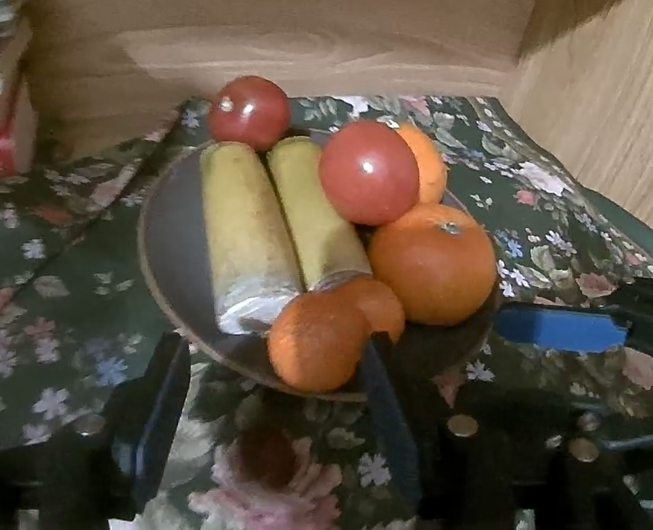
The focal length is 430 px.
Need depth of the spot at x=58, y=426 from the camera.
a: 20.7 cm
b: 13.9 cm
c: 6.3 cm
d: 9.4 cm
b
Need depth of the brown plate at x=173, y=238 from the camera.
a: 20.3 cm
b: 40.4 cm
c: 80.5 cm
a
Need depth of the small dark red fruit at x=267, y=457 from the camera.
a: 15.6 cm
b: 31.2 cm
a
